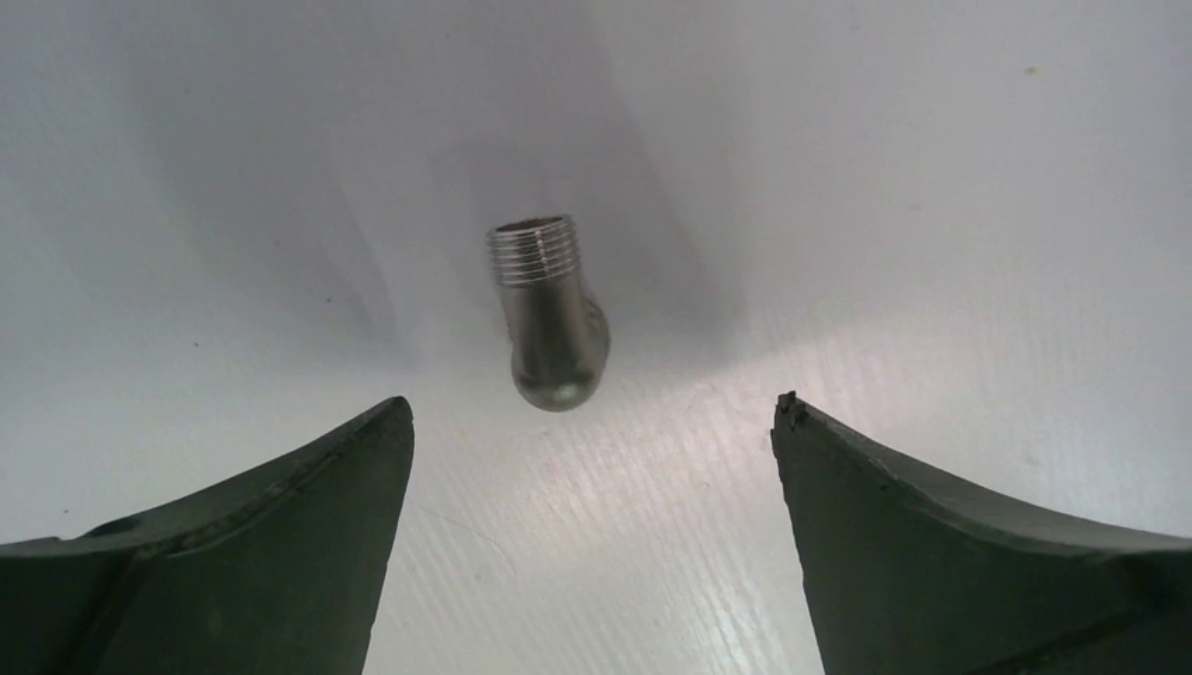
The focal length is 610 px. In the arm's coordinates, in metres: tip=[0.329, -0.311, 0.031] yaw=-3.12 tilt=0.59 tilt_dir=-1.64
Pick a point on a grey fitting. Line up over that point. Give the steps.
Grey fitting: at (557, 322)
Spot straight below the gripper: (589, 385)
Gap right in the picture ≈ -0.007 m
Gap up in the picture ≈ 0.024 m
Picture right, in the arm's axes = (cos(yaw), sin(yaw)) = (cos(-3.12), sin(-3.12)) = (-1.000, -0.022)
Picture up, in the arm's axes = (-sin(yaw), cos(yaw)) = (0.022, -1.000)
Move = gap right × picture right + gap up × picture up = -0.007 × (-1.000, -0.022) + 0.024 × (0.022, -1.000) = (0.008, -0.024) m
Goal = tip + move = (0.329, -0.311) + (0.008, -0.024) = (0.337, -0.335) m
Distance to move = √(0.008² + (-0.024)²) = 0.025 m
Already lined up (within 0.02 m)? 0.025 ≥ 0.02, so no
